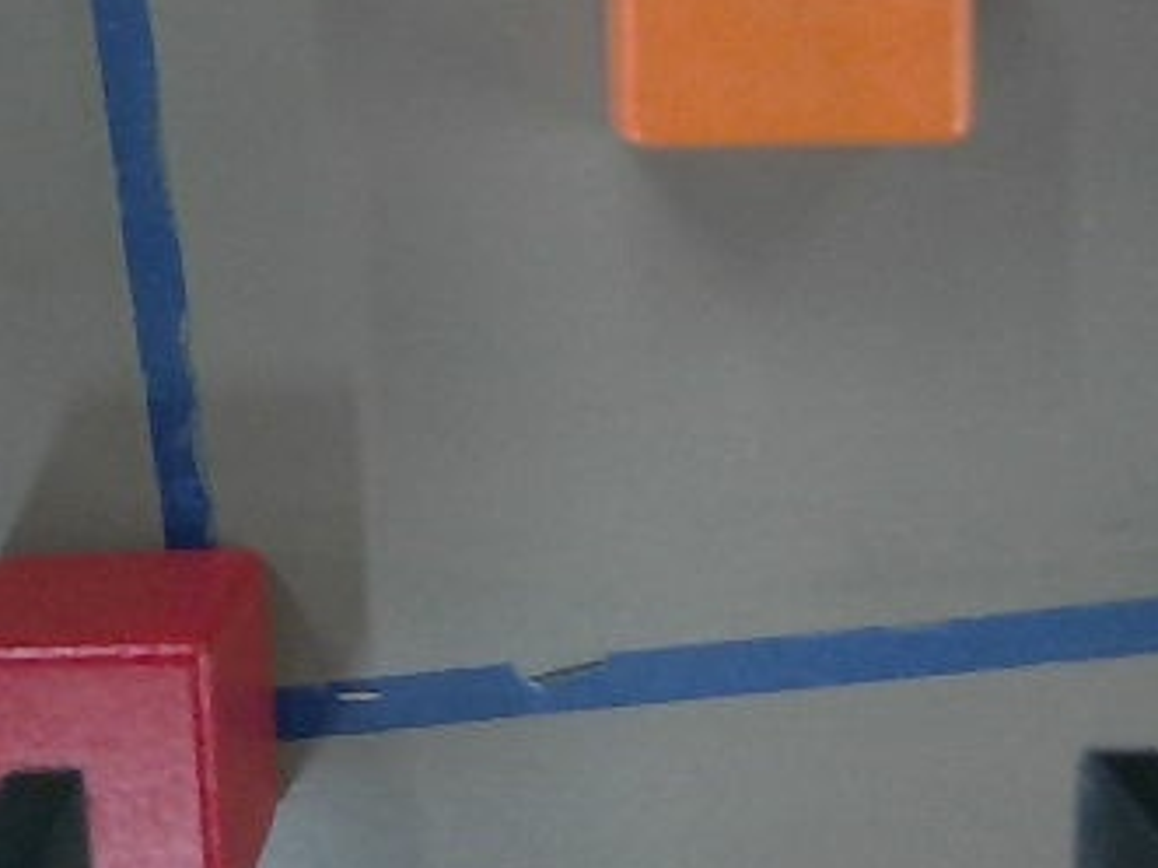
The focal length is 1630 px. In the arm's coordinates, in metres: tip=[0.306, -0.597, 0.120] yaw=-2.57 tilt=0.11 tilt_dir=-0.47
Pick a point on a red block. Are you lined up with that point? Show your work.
Red block: pixel (120, 666)
Spot straight below the gripper: (563, 527)
Error right in the picture ≈ -0.066 m
Error up in the picture ≈ -0.011 m
Picture right, in the arm's axes = (cos(yaw), sin(yaw)) = (cos(-2.57), sin(-2.57)) = (-0.841, -0.541)
Picture up, in the arm's axes = (-sin(yaw), cos(yaw)) = (0.541, -0.841)
Move = error right × picture right + error up × picture up = -0.066 × (-0.841, -0.541) + (-0.011) × (0.541, -0.841) = (0.050, 0.045) m
Goal = tip + move = (0.306, -0.597) + (0.050, 0.045) = (0.356, -0.552) m
Length of the move = √(0.050² + 0.045²) = 0.067 m
Lined up (within 0.02 m)? 0.067 ≥ 0.02, so no
